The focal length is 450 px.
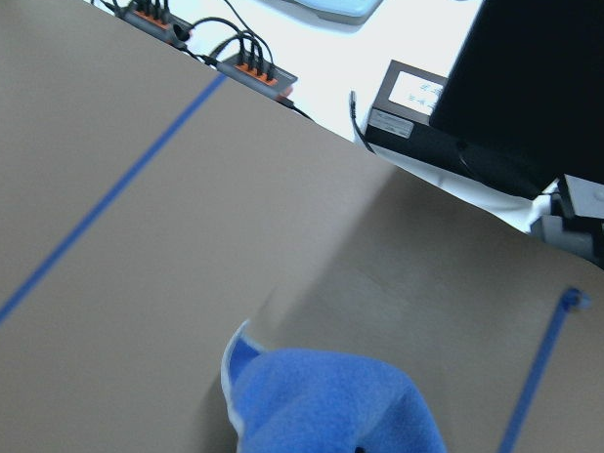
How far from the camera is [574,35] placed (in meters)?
0.320

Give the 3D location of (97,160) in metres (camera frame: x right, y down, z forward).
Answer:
(-0.202, -0.065, 0.445)

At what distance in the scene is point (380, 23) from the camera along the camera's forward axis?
67.0 cm

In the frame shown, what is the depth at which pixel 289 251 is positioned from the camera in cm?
41.1

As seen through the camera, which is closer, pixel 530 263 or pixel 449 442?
pixel 449 442

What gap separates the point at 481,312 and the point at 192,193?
0.285 m

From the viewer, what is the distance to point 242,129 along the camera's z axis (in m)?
0.466

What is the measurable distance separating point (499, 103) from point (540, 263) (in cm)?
14.9

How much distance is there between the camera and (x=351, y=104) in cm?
60.0

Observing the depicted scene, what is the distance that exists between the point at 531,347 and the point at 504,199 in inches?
8.55

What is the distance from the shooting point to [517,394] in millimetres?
365

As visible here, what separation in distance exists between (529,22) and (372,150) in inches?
10.48

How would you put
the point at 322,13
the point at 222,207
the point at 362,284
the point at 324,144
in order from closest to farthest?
the point at 362,284 < the point at 222,207 < the point at 324,144 < the point at 322,13

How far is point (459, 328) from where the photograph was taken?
0.386m

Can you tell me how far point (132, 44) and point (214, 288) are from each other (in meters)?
0.307

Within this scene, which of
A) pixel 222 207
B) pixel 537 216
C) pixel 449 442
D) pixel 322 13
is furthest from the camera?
pixel 322 13

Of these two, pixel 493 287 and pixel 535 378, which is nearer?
pixel 535 378

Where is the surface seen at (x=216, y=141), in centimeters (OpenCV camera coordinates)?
(-8.7, -8.7, 45.9)

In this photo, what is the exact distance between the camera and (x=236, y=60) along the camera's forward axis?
58.2cm

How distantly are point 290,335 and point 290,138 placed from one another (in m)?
0.200

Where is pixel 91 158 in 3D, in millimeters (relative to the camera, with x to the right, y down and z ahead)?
(-208, -67, 446)

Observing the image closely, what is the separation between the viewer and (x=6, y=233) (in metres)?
0.410

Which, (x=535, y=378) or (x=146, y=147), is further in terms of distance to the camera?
(x=146, y=147)
